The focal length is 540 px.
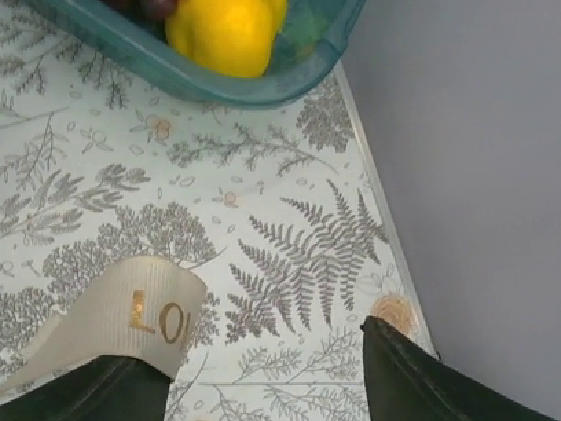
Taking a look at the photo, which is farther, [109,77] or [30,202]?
[109,77]

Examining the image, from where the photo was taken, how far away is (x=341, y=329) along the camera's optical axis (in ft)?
1.31

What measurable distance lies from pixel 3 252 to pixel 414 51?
0.31m

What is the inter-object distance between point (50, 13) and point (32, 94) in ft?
0.17

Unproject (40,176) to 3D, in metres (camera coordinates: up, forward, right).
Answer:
(0.020, 0.325, -0.144)

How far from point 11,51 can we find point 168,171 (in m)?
0.12

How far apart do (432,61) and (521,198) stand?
11.7cm

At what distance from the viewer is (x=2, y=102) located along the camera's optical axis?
32.3 centimetres

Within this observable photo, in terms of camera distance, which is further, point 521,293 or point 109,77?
point 521,293

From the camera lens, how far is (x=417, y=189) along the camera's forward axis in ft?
1.45

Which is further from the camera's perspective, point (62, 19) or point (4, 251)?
point (62, 19)

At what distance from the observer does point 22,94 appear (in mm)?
329

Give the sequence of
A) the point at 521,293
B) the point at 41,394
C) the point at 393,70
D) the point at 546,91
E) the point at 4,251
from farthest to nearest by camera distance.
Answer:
the point at 393,70 → the point at 521,293 → the point at 546,91 → the point at 4,251 → the point at 41,394

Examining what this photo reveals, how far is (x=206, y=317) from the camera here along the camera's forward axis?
35.5 cm

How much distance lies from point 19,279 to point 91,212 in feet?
0.19

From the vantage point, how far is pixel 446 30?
1.254 feet

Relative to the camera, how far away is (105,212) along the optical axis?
338 millimetres

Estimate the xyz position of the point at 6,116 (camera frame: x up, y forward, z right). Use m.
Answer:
(0.056, 0.322, -0.163)

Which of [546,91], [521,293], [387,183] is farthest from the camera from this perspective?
[387,183]

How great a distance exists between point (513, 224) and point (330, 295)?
13.7cm

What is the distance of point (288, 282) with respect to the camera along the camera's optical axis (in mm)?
387

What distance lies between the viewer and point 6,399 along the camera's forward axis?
0.29 m

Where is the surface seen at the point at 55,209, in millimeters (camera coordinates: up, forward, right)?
(0, 325, -136)
